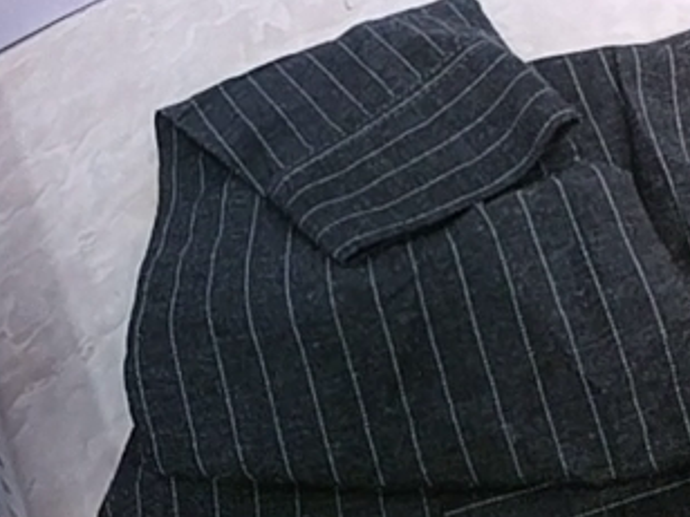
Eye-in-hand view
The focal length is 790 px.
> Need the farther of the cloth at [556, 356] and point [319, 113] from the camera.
point [319, 113]
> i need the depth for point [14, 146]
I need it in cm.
35.6 cm
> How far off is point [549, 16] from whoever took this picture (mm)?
297 mm
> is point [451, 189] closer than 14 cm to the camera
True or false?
false
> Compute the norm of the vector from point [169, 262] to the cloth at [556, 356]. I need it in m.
0.124 m
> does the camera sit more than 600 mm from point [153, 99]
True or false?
false
